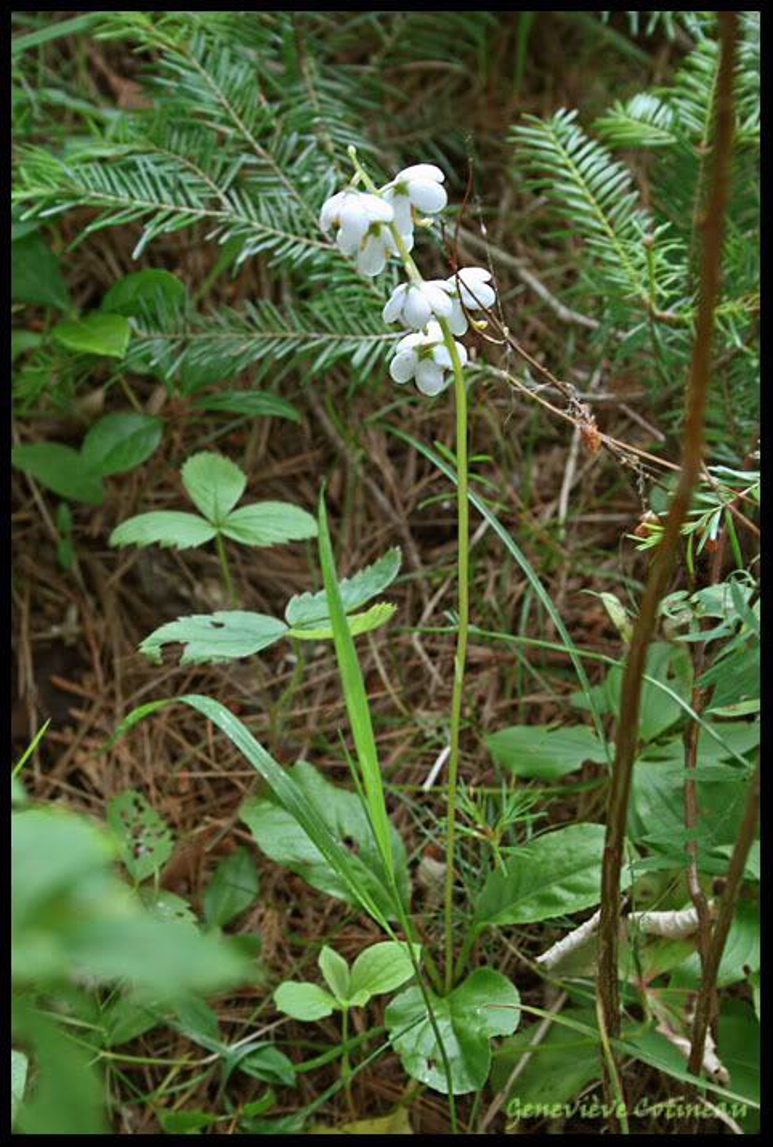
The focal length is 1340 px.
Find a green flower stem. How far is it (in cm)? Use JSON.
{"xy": [462, 597], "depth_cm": 33.7}
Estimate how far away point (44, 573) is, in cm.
52.9
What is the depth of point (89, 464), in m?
0.503
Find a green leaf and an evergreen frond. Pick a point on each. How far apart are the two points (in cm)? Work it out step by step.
Green leaf: at (360, 690), depth: about 32.1 cm
Evergreen frond: at (587, 194), depth: about 43.8 cm
Offset in the image plane: about 16.8 cm
Depth offset = 43.8 - 32.1 = 11.7 cm
Total distance = sqrt(offset in the image plane^2 + depth offset^2) = sqrt(16.8^2 + 11.7^2) = 20.5 cm
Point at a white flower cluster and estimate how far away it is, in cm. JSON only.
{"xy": [414, 295], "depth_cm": 31.5}
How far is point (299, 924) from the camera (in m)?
0.443
